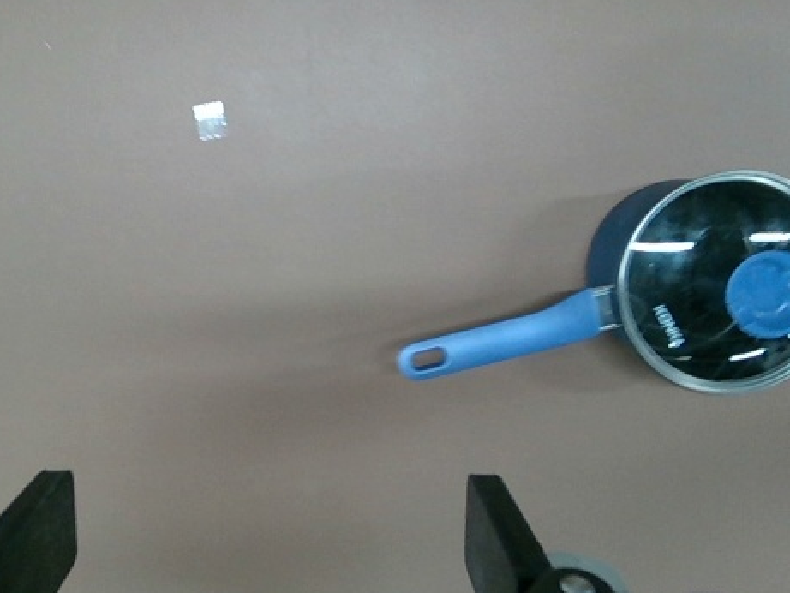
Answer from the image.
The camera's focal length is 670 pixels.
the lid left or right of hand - Right.
